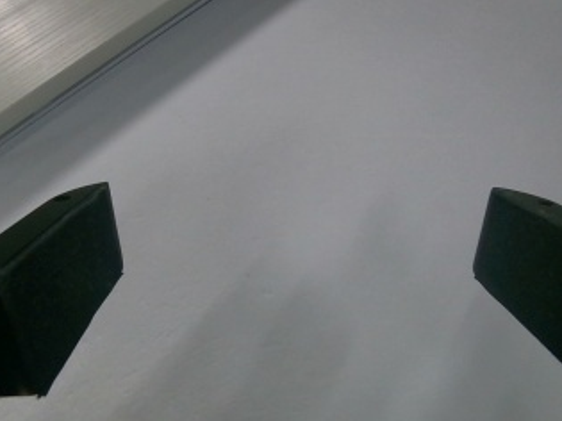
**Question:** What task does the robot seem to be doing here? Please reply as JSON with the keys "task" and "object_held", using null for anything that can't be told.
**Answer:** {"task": null, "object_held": null}

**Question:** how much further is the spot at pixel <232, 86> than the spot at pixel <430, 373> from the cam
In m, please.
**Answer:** 0.069 meters

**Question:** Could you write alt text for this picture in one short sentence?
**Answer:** Two dark gripper fingers over a plain, pale grey surface, with a ridged light-coloured strip in the top left corner.

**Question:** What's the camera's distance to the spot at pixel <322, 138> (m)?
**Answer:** 0.173 meters

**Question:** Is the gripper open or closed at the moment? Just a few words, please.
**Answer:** Open, with jaws wide apart

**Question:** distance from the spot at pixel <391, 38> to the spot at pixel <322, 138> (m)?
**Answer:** 0.077 meters

